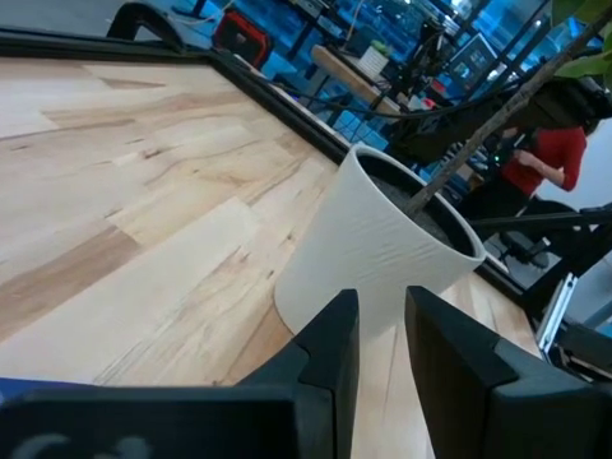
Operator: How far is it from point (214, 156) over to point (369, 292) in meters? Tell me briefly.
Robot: Just about 0.281 metres.
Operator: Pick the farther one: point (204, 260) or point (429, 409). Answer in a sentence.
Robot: Point (204, 260) is more distant.
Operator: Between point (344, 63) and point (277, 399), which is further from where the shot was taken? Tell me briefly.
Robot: Point (344, 63).
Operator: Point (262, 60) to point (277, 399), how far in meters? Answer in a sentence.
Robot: That's roughly 3.668 metres.
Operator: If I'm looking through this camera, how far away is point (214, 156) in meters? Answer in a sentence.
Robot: Its depth is about 0.490 metres.
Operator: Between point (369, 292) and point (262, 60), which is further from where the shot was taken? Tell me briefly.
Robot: Probably point (262, 60).
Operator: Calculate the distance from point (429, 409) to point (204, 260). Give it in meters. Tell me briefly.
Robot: Somewhere around 0.279 metres.
